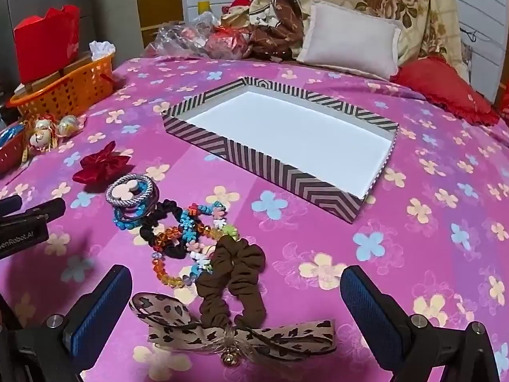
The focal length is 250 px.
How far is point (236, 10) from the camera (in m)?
0.924
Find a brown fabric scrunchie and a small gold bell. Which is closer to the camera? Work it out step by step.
Brown fabric scrunchie: pixel (236, 274), depth ≈ 18.2 cm
Small gold bell: pixel (231, 358), depth ≈ 15.0 cm
Compare the depths: 15.0 < 18.2
Closer to the camera: small gold bell
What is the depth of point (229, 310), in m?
0.178
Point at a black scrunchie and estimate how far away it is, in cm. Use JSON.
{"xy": [160, 229], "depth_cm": 25.2}
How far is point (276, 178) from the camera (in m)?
0.282
